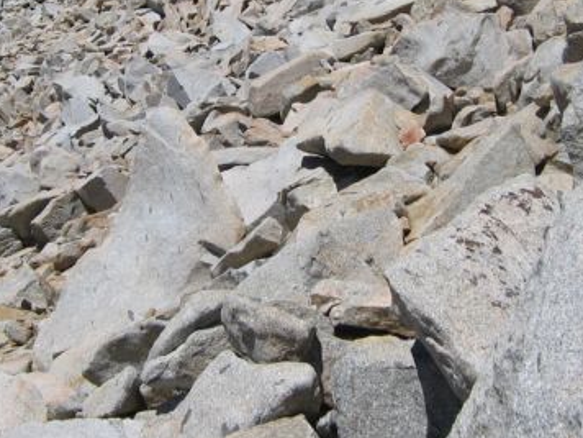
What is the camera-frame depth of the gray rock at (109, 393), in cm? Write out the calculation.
Edges: (82, 402), (141, 402)
Actual size across the view ≈ 30.5 cm
Size in the image = 141 - 82 = 59 px
Focal length ≈ 940 px
Depth = focal length * actual size / size in the image = 940 * 30.5 / 59 = 485.9 cm
